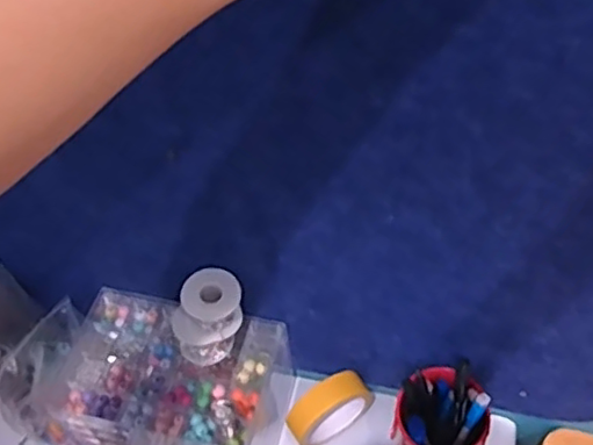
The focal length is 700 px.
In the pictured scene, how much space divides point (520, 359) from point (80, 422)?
19.68 inches

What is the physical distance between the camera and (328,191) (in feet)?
1.792

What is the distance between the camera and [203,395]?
2.366 feet

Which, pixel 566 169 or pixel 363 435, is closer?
pixel 566 169

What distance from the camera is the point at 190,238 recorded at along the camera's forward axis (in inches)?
25.97

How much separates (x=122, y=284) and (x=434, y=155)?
0.423 meters

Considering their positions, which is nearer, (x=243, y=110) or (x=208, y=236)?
(x=243, y=110)

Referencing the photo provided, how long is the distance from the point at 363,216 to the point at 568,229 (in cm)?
15.7

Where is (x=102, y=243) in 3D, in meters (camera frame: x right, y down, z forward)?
(-0.194, 0.021, 0.713)

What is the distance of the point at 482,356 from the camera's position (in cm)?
69.3

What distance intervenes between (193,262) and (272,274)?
0.253 feet

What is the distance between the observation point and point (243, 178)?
57.3cm

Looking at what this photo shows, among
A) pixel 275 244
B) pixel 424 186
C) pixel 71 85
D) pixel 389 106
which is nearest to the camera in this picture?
pixel 71 85

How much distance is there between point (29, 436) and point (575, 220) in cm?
65.5

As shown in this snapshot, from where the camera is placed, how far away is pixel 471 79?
42.6 cm

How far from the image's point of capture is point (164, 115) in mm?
532

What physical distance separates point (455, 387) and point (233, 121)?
0.379 metres

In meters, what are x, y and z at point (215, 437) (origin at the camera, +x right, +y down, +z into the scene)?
(-0.078, 0.208, 0.686)

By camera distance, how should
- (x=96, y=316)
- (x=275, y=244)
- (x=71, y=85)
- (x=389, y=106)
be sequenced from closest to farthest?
(x=71, y=85)
(x=389, y=106)
(x=275, y=244)
(x=96, y=316)

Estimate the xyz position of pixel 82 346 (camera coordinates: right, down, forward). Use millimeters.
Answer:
(-227, 132, 763)

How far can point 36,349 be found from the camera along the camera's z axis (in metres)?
0.814

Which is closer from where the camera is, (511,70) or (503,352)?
(511,70)

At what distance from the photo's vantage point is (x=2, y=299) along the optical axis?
775 millimetres
